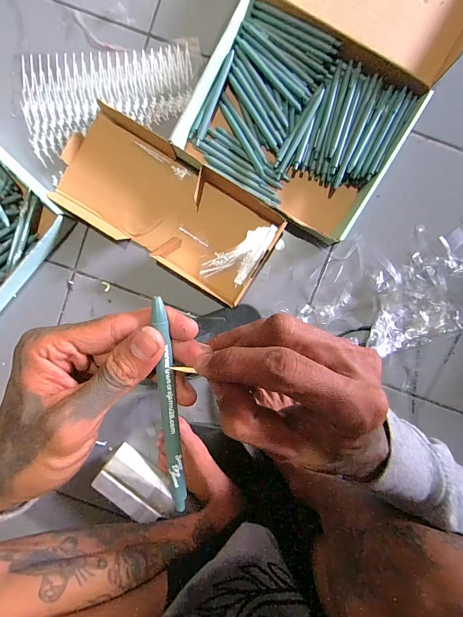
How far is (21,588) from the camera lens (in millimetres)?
252

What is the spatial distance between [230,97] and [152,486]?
0.650 meters

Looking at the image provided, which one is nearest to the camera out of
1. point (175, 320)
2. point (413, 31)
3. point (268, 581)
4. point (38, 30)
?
point (175, 320)

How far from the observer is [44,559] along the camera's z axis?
0.948ft

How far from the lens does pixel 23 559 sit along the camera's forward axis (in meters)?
0.280

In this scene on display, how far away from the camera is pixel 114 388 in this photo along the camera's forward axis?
164 millimetres

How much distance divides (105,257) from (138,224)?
83 mm

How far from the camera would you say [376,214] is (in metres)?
0.508

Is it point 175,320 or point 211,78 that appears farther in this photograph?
point 211,78

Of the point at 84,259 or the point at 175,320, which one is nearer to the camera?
the point at 175,320

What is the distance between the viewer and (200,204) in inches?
20.42

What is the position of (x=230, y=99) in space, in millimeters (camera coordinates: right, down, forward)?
(-1, -332, 491)

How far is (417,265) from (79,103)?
61.2 cm

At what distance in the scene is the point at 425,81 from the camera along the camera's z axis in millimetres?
436

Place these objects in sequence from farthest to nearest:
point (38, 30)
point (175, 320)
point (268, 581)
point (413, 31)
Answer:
1. point (38, 30)
2. point (413, 31)
3. point (268, 581)
4. point (175, 320)

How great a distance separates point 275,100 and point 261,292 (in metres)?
0.300

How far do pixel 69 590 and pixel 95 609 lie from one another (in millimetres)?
30

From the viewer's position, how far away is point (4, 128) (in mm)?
515

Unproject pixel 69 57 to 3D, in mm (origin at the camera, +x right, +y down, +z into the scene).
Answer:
(-260, -405, 499)

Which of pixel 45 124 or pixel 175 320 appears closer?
pixel 175 320

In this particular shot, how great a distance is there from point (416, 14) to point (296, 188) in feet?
0.906

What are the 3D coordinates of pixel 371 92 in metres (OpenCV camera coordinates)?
(0.207, -0.319, 0.457)

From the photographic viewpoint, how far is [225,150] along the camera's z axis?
0.500 metres
